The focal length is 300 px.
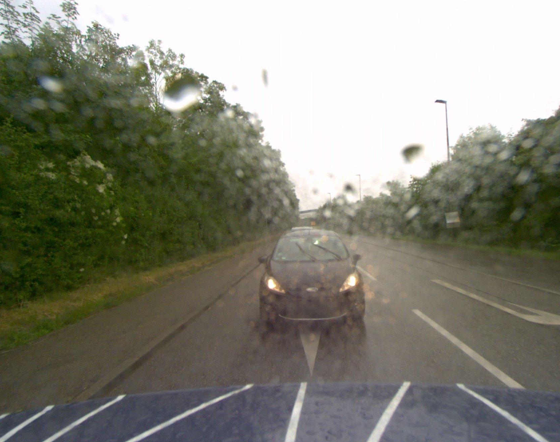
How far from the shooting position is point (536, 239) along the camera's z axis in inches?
581

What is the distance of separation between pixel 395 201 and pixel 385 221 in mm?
4685

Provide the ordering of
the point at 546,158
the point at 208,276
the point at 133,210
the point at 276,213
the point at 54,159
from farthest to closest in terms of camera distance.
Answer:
1. the point at 276,213
2. the point at 546,158
3. the point at 208,276
4. the point at 133,210
5. the point at 54,159

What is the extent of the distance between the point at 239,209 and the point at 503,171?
22.1 m

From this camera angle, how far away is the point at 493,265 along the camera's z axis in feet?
33.9

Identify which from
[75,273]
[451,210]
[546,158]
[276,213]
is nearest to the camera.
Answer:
[75,273]

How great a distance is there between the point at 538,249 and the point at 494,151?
5963mm

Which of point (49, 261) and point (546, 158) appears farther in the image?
point (546, 158)

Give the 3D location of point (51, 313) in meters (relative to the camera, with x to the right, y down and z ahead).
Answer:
(-4.23, 1.75, 6.04)

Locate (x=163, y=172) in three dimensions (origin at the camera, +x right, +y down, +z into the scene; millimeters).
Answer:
(-5203, -2202, 14479)

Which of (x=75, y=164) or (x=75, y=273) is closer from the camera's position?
(x=75, y=273)

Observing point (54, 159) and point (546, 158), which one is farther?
point (546, 158)

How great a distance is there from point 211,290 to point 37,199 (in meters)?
4.09

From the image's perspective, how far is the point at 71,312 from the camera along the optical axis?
6186 millimetres

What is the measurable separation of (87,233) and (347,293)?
22.9ft

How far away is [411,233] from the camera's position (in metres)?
32.2

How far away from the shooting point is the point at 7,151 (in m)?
7.02

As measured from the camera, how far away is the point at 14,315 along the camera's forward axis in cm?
586

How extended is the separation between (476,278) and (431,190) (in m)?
18.6

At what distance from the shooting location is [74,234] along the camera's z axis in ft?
24.2

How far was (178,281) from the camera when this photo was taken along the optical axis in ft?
33.4

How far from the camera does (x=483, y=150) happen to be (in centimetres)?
1699

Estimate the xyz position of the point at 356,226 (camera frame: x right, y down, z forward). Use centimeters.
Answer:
(1553, 118, 5989)
